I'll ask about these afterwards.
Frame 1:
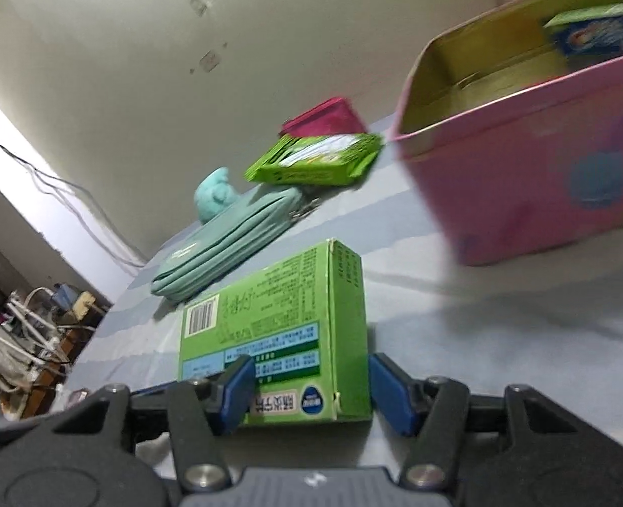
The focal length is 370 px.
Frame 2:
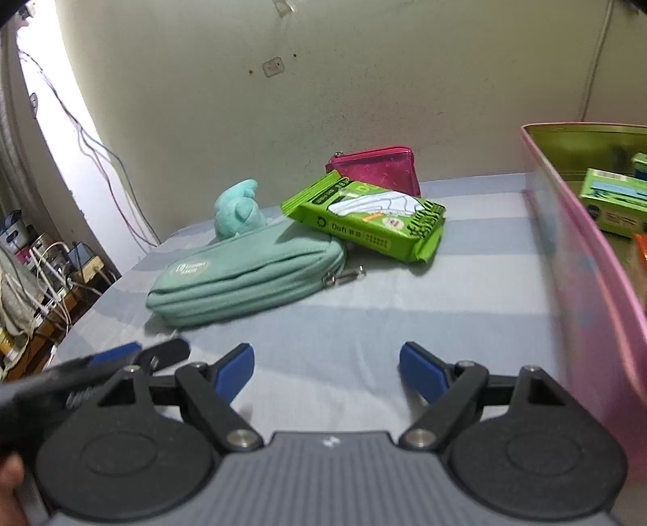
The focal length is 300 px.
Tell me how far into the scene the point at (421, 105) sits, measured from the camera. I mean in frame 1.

about 21.3 cm

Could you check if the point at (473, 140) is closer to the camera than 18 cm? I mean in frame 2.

no

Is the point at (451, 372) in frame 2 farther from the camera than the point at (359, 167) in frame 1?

no

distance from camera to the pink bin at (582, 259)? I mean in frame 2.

about 9.3 cm

